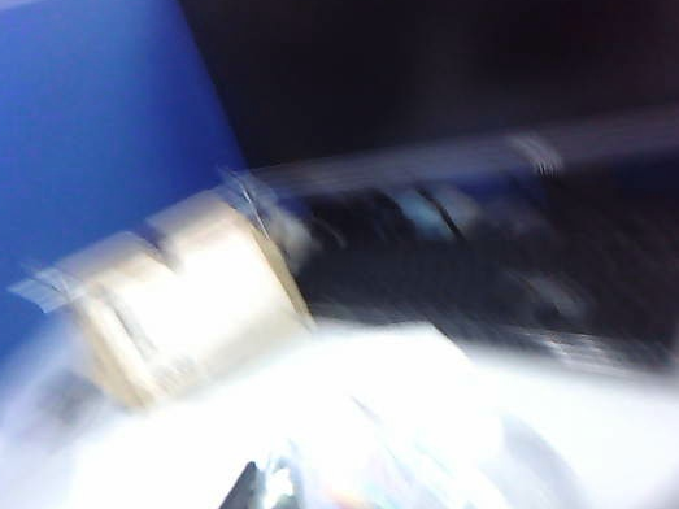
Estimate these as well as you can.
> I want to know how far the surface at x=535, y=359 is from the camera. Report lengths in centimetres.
45.1 centimetres
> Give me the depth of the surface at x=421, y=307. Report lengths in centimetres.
49.7 centimetres
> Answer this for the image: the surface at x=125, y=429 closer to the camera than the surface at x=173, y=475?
no
